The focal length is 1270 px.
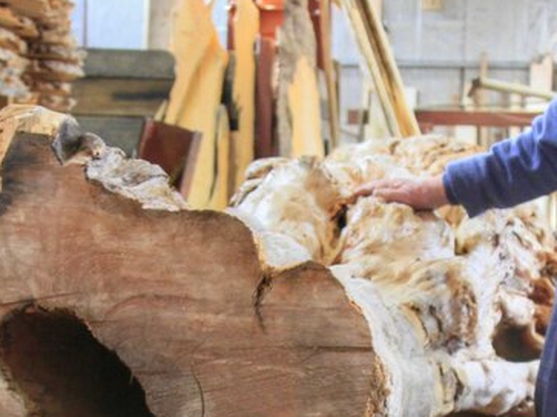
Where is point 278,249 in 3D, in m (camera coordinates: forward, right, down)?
(2.56, 0.00, 0.08)

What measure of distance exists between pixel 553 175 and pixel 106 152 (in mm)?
1302

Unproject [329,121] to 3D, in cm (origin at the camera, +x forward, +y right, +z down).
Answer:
(823, 33, -56)

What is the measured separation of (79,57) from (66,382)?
532 cm

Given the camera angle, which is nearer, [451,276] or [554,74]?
[451,276]

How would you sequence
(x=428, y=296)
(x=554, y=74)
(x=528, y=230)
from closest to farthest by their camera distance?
(x=428, y=296) → (x=528, y=230) → (x=554, y=74)

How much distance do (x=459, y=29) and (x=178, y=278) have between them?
16.5 metres

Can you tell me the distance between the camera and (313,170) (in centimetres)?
363

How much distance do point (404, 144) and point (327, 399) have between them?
6.55 feet

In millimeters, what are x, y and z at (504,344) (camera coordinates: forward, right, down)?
(4264, 762, 459)

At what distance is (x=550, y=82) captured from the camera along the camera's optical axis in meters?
17.6

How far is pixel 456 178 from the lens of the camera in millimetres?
3361

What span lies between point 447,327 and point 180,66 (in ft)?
13.8

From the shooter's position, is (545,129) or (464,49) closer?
(545,129)

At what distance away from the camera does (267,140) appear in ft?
24.4

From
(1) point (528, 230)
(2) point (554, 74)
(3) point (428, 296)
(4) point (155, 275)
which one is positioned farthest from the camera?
(2) point (554, 74)

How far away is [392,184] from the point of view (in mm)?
3521

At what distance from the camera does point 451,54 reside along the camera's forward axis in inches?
725

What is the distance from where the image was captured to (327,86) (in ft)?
26.9

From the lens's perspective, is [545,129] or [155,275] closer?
[155,275]

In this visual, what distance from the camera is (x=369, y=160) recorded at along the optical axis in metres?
3.90

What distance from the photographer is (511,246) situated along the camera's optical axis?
13.3 ft

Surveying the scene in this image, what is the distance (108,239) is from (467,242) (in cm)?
159
